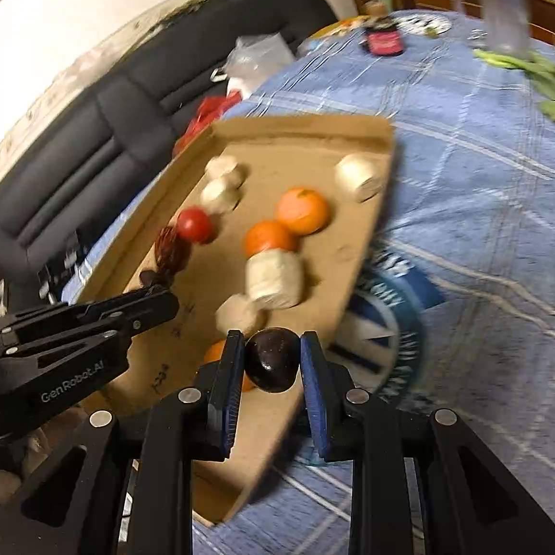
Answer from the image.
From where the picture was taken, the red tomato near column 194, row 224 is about 23.1 cm away.
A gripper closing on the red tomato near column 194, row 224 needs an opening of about 2.8 cm.
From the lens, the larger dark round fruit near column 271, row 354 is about 10.9 cm away.
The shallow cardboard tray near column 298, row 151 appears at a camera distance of 27.2 cm.
